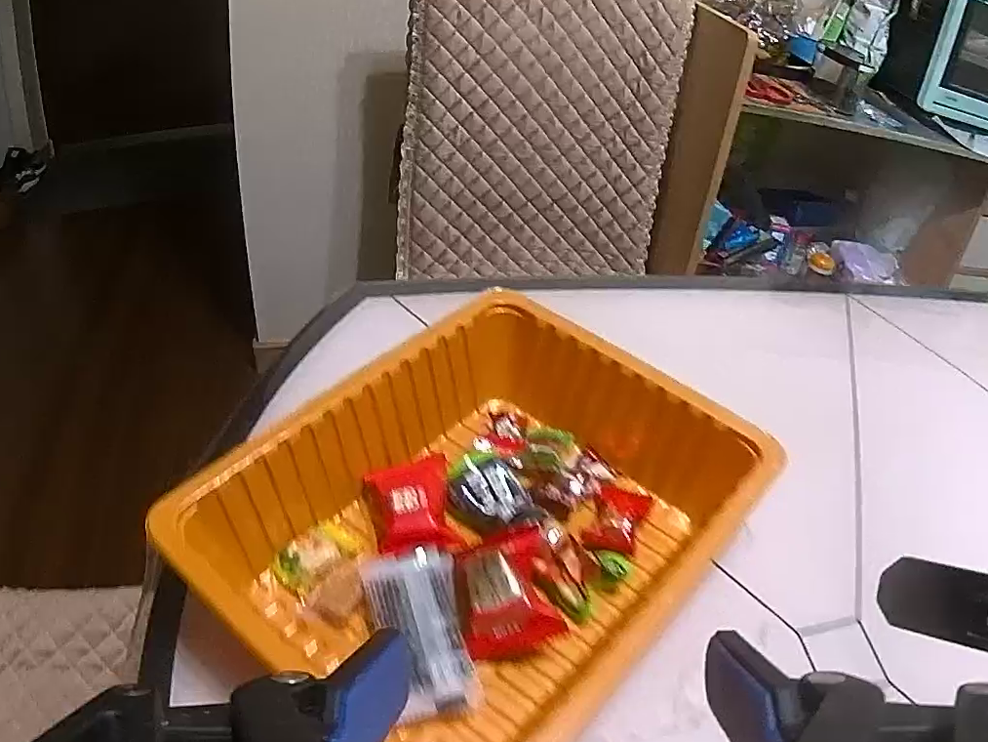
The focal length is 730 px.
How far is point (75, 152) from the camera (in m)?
2.277
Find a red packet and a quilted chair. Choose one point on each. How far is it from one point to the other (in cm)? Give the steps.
Red packet: at (407, 501), depth ≈ 38.3 cm
Quilted chair: at (548, 113), depth ≈ 104.0 cm
Offset in the image plane ≈ 57.0 cm
Depth offset = 104.0 - 38.3 = 65.7 cm
Straight-line distance = √(offset in the image plane² + depth offset²) = √(57.0² + 65.7²) = 87.0 cm
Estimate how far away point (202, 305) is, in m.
1.689
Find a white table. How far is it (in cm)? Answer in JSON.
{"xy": [870, 396], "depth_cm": 56.3}
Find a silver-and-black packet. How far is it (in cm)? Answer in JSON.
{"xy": [421, 621], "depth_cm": 34.0}
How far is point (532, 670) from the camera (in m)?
0.356
